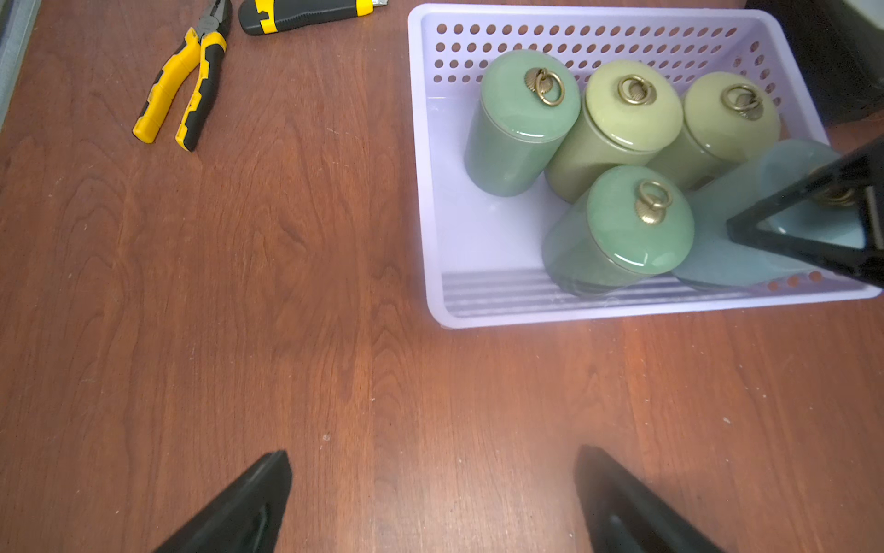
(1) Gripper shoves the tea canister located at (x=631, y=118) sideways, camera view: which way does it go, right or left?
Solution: Right.
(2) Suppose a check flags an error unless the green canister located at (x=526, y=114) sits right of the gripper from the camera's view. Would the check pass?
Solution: Yes.
